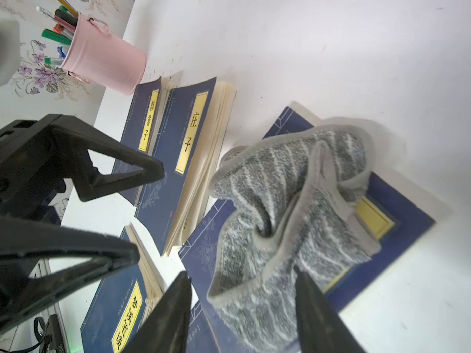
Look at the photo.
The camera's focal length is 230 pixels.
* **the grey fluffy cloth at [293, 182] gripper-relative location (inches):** 1.6 right, then 0.1 up, then 2.8 forward
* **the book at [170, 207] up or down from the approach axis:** down
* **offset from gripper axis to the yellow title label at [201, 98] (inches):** 1.6 left, then 1.0 up
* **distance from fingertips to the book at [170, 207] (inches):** 7.0
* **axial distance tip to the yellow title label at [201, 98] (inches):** 8.0
